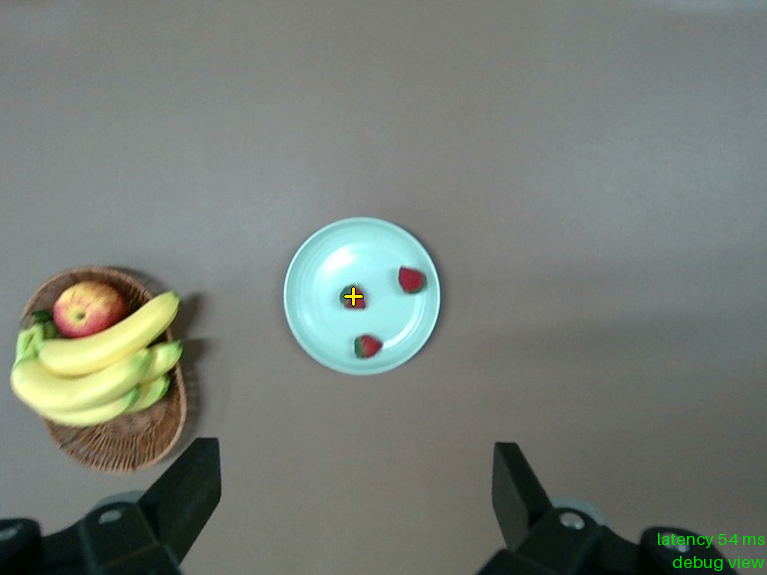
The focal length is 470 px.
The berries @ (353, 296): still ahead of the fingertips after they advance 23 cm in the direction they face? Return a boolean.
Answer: True
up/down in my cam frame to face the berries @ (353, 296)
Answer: Up
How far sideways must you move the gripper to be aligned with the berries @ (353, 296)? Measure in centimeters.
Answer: Left 3.4 cm
